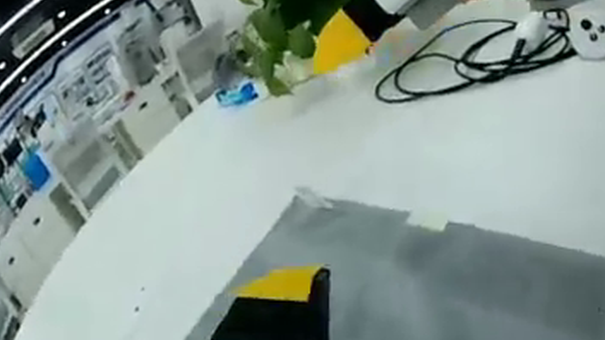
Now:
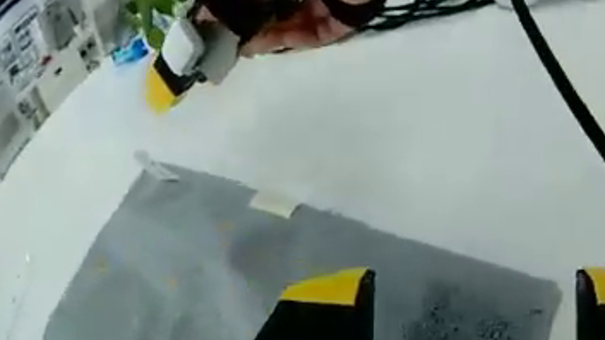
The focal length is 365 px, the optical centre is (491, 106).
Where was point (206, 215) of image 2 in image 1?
[363, 233]
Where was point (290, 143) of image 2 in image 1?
[429, 176]
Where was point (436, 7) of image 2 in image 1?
[529, 62]
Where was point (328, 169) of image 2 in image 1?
[465, 194]
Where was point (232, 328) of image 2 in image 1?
[397, 310]
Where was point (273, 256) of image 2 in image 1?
[429, 257]
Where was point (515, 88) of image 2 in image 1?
[599, 128]
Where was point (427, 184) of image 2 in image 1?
[541, 202]
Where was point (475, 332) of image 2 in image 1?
[578, 294]
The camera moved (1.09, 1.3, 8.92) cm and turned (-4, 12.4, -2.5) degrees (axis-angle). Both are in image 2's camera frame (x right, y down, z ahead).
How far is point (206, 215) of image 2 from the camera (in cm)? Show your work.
Match in image 1: (363, 233)
Lens distortion: too large to triangulate
Depth by eye ≈ 17.9 cm
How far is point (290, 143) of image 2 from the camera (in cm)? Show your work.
Match in image 1: (429, 176)
Lens distortion: too large to triangulate
Depth by eye ≈ 23.4 cm
